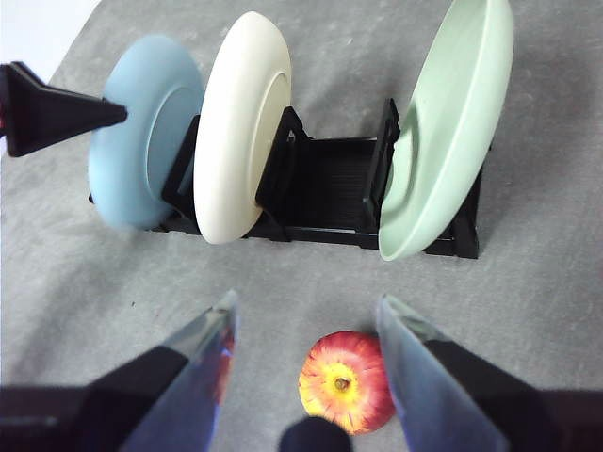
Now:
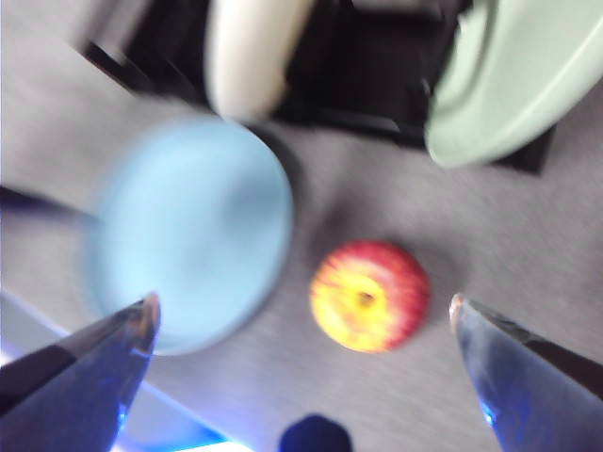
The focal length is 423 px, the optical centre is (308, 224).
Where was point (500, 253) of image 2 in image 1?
[457, 329]
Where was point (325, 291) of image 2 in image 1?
[308, 381]
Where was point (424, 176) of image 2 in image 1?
[385, 270]
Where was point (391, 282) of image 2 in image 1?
[359, 364]
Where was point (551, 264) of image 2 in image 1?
[500, 333]
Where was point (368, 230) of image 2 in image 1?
[344, 322]
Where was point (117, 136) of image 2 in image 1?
[126, 267]
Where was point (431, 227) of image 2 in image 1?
hidden
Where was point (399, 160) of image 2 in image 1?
[362, 259]
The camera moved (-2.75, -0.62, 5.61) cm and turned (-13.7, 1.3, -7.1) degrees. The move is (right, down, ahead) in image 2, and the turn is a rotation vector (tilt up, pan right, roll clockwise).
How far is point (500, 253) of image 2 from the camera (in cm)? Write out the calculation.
In image 1: (457, 329)
Lens distortion: small
With the camera's turn undone = (457, 329) rotated by (13.7, -1.3, 7.1) degrees = (434, 242)
Parallax in x = 434 - 500 = -66 px
Pixels from centre = 434 - 308 = 126 px
Depth = (focal length * move right - pixels from centre * move ahead) / parallax = (423 * (-2.75) - 126 * 5.61) / (-66) = (-1163.25 - 706.86) / (-66) = -1870.11 / (-66) = 28.3 cm
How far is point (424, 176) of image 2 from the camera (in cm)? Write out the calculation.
In image 1: (385, 270)
Lens distortion: small
With the camera's turn undone = (385, 270) rotated by (13.7, -1.3, 7.1) degrees = (375, 177)
Parallax in x = 375 - 424 = -49 px
Pixels from centre = 375 - 308 = 67 px
Depth = (focal length * move right - pixels from centre * move ahead) / parallax = (423 * (-2.75) - 67 * 5.61) / (-49) = (-1163.25 - 375.87) / (-49) = -1539.12 / (-49) = 31.4 cm
